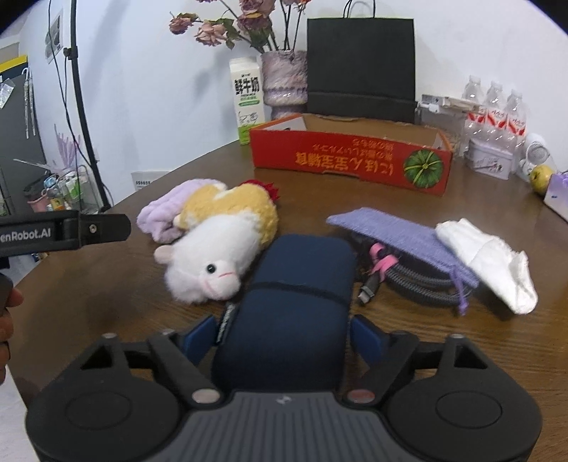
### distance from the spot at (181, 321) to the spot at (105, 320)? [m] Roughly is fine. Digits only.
0.08

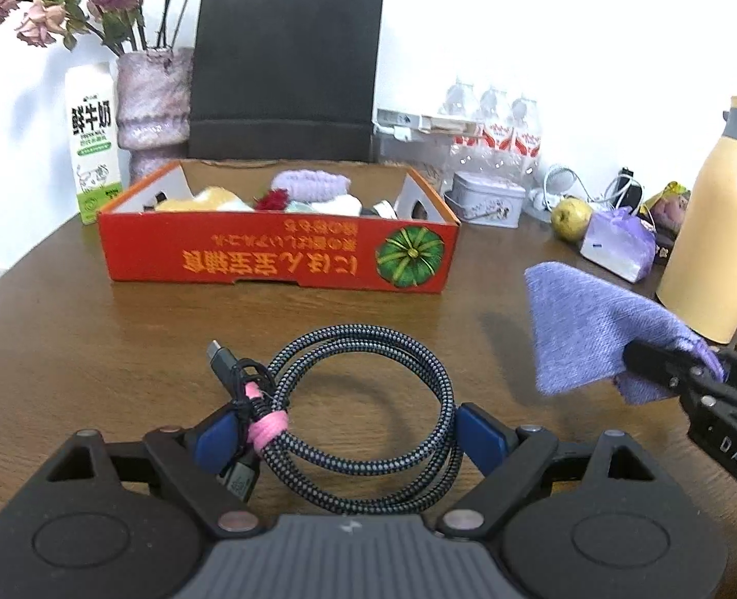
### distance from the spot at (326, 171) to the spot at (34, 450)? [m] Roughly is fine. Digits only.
0.46

